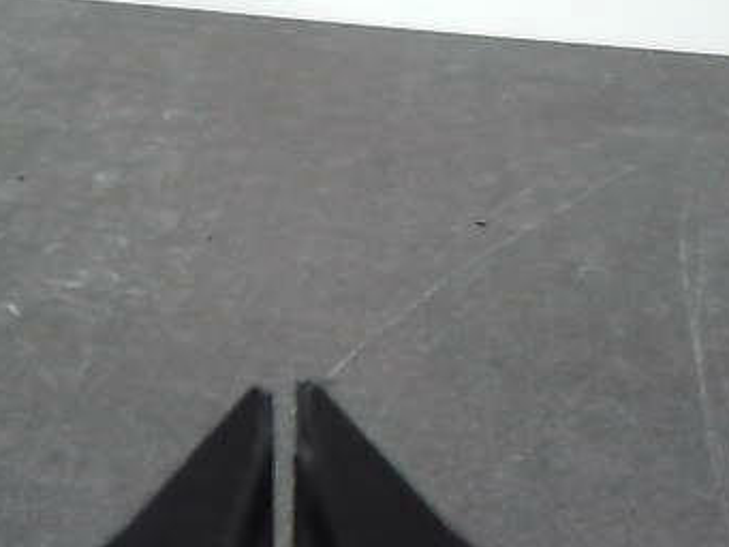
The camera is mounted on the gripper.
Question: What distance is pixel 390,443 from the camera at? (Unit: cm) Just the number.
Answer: 33.6

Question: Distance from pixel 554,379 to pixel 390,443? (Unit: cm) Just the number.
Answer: 7.7

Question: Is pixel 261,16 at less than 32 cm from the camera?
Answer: Nope

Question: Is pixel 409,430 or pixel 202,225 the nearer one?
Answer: pixel 409,430

